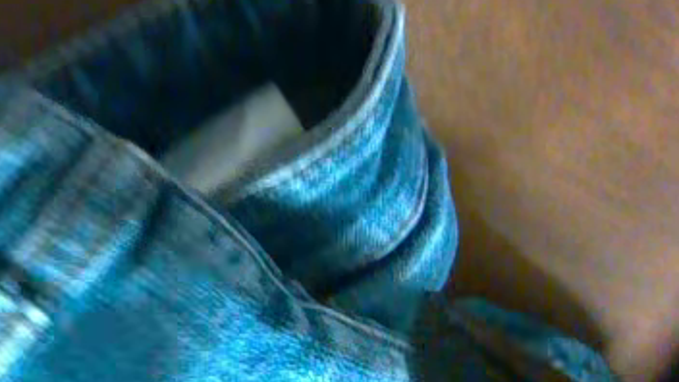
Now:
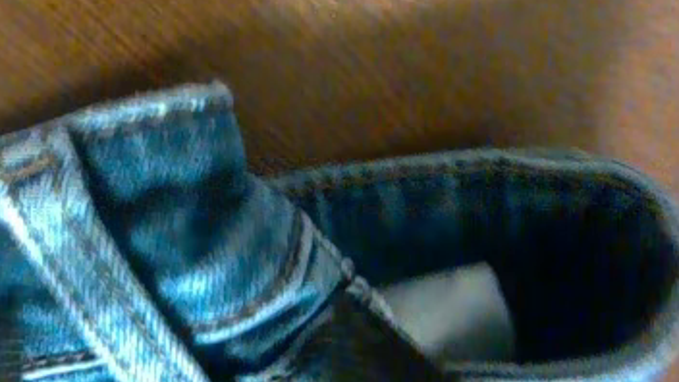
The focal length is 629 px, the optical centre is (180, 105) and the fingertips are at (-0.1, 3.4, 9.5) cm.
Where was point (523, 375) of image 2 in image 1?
[272, 166]
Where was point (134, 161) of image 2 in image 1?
out of view
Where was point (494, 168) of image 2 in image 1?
out of view
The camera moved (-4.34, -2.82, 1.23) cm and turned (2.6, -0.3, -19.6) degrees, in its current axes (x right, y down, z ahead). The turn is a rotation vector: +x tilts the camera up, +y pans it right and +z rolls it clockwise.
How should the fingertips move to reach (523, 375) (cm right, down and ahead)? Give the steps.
Same point in image 1: (272, 166)
Lens distortion: small
Corrected for the turn = (272, 166) rotated by (-2.6, 0.3, 19.6) degrees = (245, 223)
Disparity in x = 245 - 523 = -278 px
Pixels from centre = 245 - 180 = 65 px
Depth = (focal length · move right - pixels from centre · move ahead) / disparity = (629 · (-4.34) - 65 · 1.23) / (-278) = (-2729.86 - 79.95) / (-278) = -2809.81 / (-278) = 10.1 cm
Right of the camera = (x - centre x) · depth / focal length = (523 - 180) · 10.1 / 629 = 5.5 cm
Down from the camera = (y - centre y) · depth / focal length = (375 - 105) · 10.1 / 629 = 4.3 cm
From the fingertips = (right, down, depth) - fingertips = (5.5, 4.3, 10.1) - (-0.1, 3.4, 9.5) = (5.6, 0.9, 0.6) cm
Would the fingertips close on that exact spot? no
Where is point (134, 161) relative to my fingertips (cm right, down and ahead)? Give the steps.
Same point in image 1: out of view, so can't triangulate
Estimated depth ≈ 7.9 cm
Right of the camera = (x - centre x) · depth / focal length = (134 - 180) · 7.9 / 629 = -0.6 cm
Down from the camera = (y - centre y) · depth / focal length = (161 - 105) · 7.9 / 629 = 0.7 cm
From the fingertips = (right, down, depth) - fingertips = (-0.6, 0.7, 7.9) - (-0.1, 3.4, 9.5) = (-0.5, -2.7, -1.6) cm
Would the fingertips close on that exact spot? no
